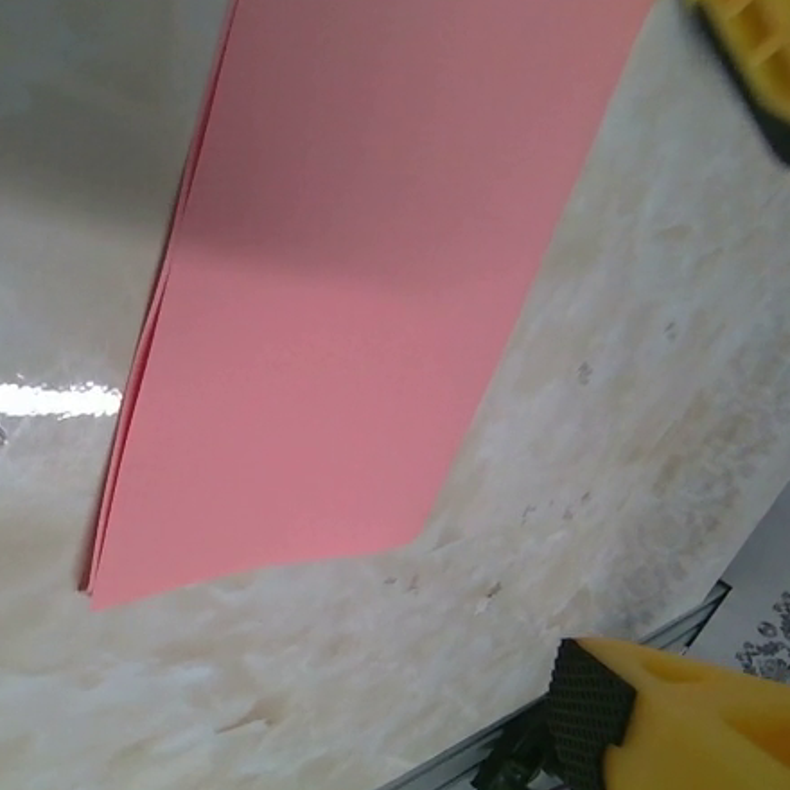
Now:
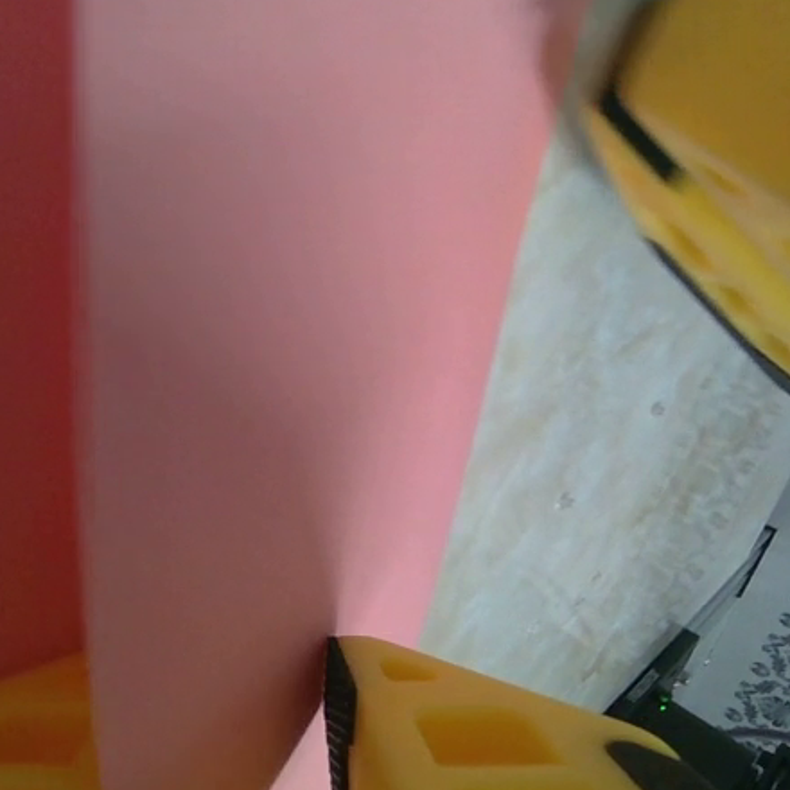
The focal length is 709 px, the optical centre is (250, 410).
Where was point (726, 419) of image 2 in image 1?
[718, 399]
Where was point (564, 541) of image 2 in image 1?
[573, 425]
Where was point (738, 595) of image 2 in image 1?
[685, 647]
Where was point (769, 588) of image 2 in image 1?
[715, 645]
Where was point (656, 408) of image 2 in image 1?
[670, 328]
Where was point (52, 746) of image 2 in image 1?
on the gripper
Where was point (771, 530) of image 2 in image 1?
[725, 589]
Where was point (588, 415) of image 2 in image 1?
[620, 286]
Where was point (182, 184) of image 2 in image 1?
out of view
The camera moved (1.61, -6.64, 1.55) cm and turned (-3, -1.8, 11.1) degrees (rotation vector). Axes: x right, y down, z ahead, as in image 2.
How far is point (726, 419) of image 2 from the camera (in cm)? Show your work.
Same point in image 1: (718, 399)
Lens distortion: small
Corrected for the turn = (718, 399) rotated by (3, 1.8, -11.1) degrees = (738, 267)
Disparity in y = 267 − 419 = -152 px
Pixels from centre = 267 − 410 = -143 px
Depth = (focal length × move down − pixels from centre × move ahead) / disparity = (709 × (-6.64) − (-143) × 1.55) / (-152) = (-4707.76 − (-221.65)) / (-152) = -4486.11 / (-152) = 29.5 cm
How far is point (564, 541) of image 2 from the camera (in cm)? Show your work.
Same point in image 1: (573, 425)
Lens distortion: small
Corrected for the turn = (573, 425) rotated by (3, 1.8, -11.1) degrees = (594, 322)
Disparity in y = 322 − 541 = -219 px
Pixels from centre = 322 − 410 = -88 px
Depth = (focal length × move down − pixels from centre × move ahead) / disparity = (709 × (-6.64) − (-88) × 1.55) / (-219) = (-4707.76 − (-136.4)) / (-219) = -4571.36 / (-219) = 20.9 cm
